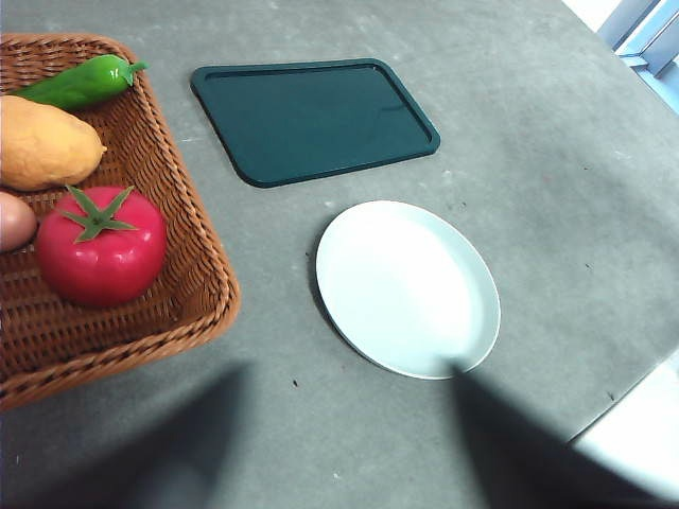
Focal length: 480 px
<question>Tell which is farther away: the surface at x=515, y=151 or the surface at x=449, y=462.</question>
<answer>The surface at x=515, y=151</answer>
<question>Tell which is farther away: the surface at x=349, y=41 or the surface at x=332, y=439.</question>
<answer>The surface at x=349, y=41</answer>
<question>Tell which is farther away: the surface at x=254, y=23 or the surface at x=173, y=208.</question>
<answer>The surface at x=254, y=23</answer>
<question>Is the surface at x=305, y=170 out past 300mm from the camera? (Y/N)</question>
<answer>Y</answer>
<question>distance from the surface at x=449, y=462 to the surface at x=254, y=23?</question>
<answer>546mm</answer>
